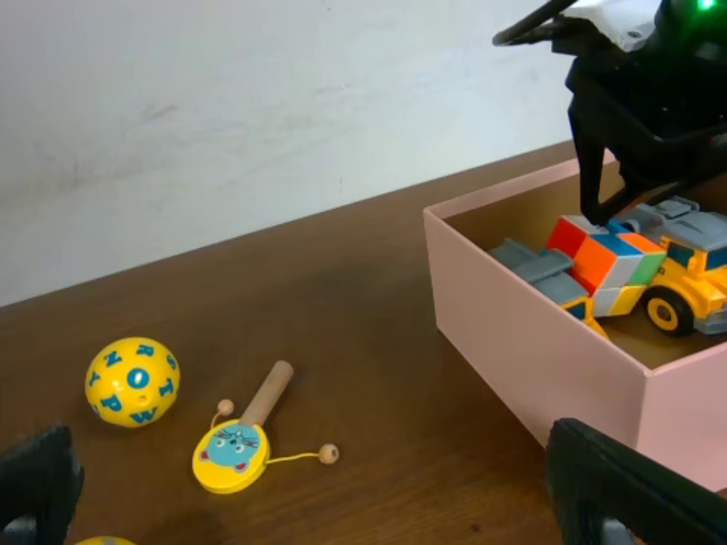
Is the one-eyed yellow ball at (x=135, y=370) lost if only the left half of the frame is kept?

No

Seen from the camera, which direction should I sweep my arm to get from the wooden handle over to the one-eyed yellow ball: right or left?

Left

